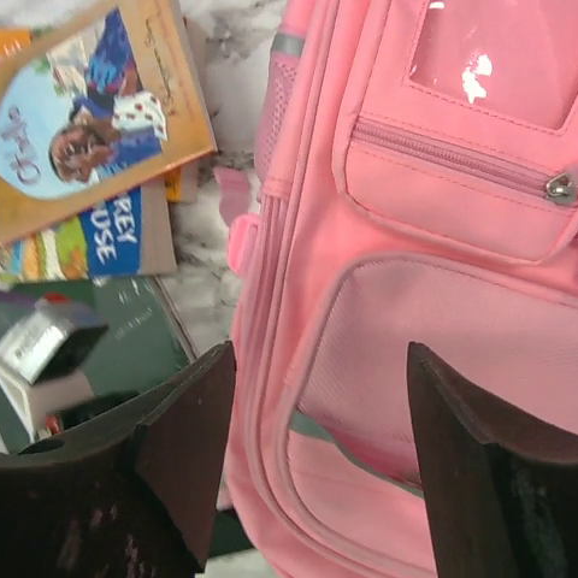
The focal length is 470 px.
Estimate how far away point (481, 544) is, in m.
0.068
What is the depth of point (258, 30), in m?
0.346
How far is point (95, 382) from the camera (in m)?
0.389
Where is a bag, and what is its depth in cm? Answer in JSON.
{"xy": [488, 171], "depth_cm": 19.5}
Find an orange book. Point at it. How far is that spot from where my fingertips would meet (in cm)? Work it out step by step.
Where the fingertips would meet: at (320, 354), depth ≈ 14.9 cm
Orange book: at (92, 108), depth ≈ 32.7 cm
Ahead = object depth − fingertip depth = 32.7 − 14.9 = 17.8 cm
Right of the fingertips ≈ -16.7 cm
Down from the fingertips ≈ -14.8 cm
Distance = √(ahead² + right² + down²) = √(17.8² + (-16.7)² + (-14.8)²) = 28.5 cm
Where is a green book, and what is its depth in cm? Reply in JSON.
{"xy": [146, 348], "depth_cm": 37.2}
